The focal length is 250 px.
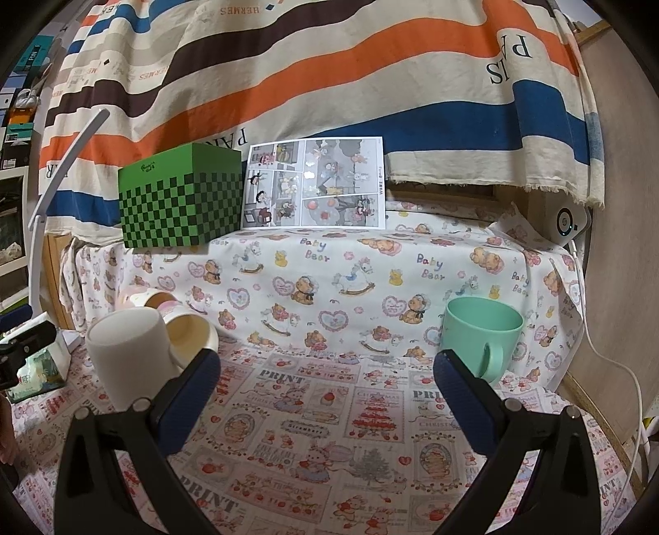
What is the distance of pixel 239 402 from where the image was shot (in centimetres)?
22.5

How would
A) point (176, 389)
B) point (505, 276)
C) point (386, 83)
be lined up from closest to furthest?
point (176, 389) < point (505, 276) < point (386, 83)

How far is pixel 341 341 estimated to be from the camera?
0.314 metres

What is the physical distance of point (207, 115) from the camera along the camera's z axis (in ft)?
1.077

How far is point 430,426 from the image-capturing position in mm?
191

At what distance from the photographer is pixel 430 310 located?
27.9cm

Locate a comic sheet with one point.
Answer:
(315, 183)

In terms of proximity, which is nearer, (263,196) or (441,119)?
(441,119)

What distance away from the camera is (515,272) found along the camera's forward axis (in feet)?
0.813

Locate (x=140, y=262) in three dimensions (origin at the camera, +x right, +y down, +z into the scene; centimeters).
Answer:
(-30.6, -2.5, 32.9)

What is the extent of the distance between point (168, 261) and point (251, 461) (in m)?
0.292

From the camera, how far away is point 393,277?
27.2cm

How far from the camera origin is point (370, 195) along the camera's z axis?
36.3 centimetres

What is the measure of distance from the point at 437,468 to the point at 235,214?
0.410 m

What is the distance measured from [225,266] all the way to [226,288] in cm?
3.3

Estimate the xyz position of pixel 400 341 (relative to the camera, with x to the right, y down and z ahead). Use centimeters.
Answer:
(9.0, 8.0, 29.9)

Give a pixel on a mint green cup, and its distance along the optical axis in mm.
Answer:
(482, 336), 193 mm

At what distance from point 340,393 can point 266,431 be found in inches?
3.47

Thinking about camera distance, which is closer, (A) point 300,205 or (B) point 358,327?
(B) point 358,327
